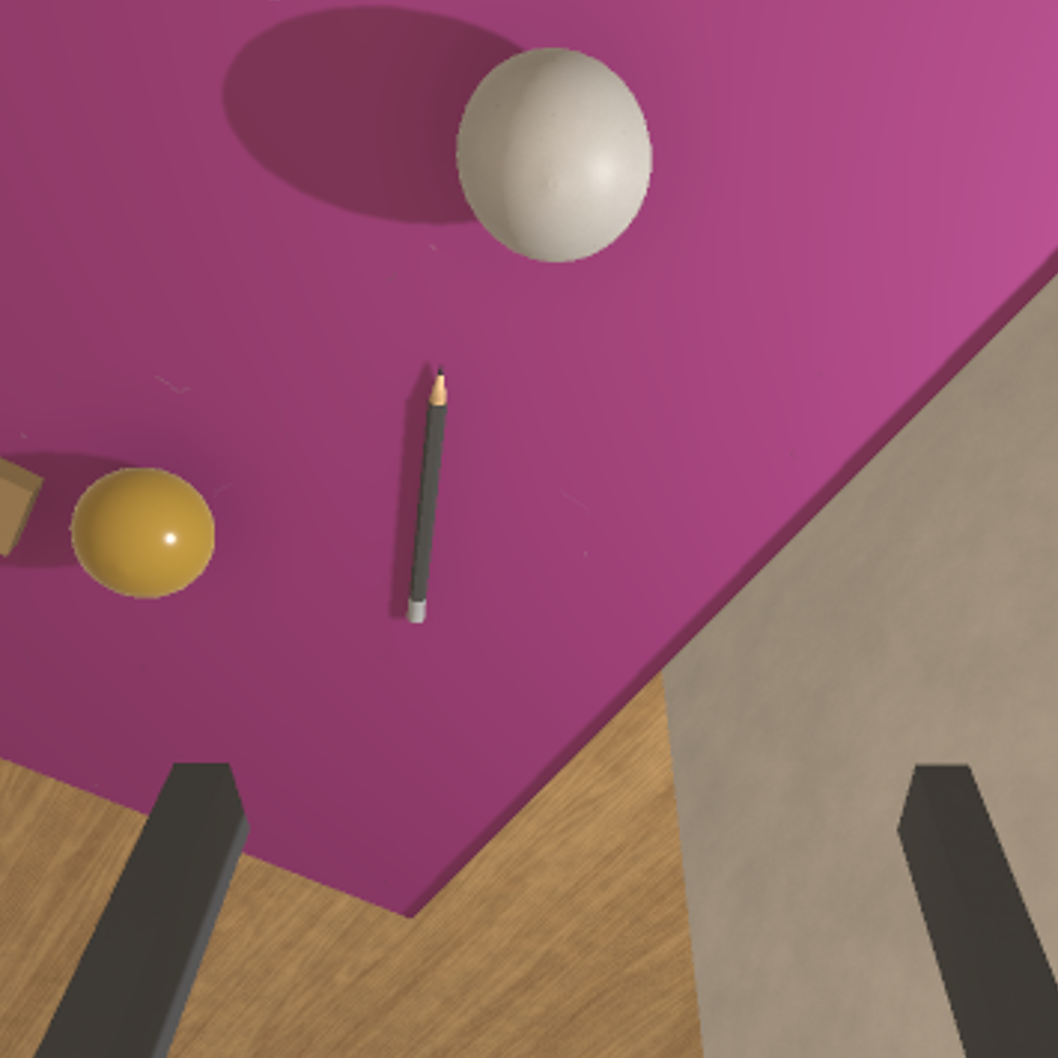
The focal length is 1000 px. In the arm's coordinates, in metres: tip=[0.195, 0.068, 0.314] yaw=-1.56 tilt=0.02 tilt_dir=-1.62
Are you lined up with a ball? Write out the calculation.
Ball: pixel (552, 153)
Spot straight below the gripper: (574, 258)
Gap right in the picture ≈ -0.007 m
Gap up in the picture ≈ 0.038 m
Picture right, in the arm's axes = (cos(yaw), sin(yaw)) = (cos(-1.56), sin(-1.56)) = (0.011, -1.000)
Picture up, in the arm's axes = (-sin(yaw), cos(yaw)) = (1.000, 0.011)
Move = gap right × picture right + gap up × picture up = -0.007 × (0.011, -1.000) + 0.038 × (1.000, 0.011) = (0.038, 0.007) m
New position = tip + move = (0.195, 0.068) + (0.038, 0.007) = (0.233, 0.075) m
Distance to move = √(0.038² + 0.007²) = 0.039 m
Lined up (within 0.02 m)? 0.039 ≥ 0.02, so no
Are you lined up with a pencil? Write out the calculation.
Pencil: pixel (427, 499)
Spot straight below the gripper: (574, 258)
Gap right in the picture ≈ -0.068 m
Gap up in the picture ≈ -0.121 m
Picture right, in the arm's axes = (cos(yaw), sin(yaw)) = (cos(-1.56), sin(-1.56)) = (0.011, -1.000)
Picture up, in the arm's axes = (-sin(yaw), cos(yaw)) = (1.000, 0.011)
Move = gap right × picture right + gap up × picture up = -0.068 × (0.011, -1.000) + (-0.121) × (1.000, 0.011) = (-0.122, 0.067) m
New position = tip + move = (0.195, 0.068) + (-0.122, 0.067) = (0.073, 0.135) m
Distance to move = √((-0.122)² + 0.067²) = 0.139 m
Lined up (within 0.02 m)? 0.139 ≥ 0.02, so no
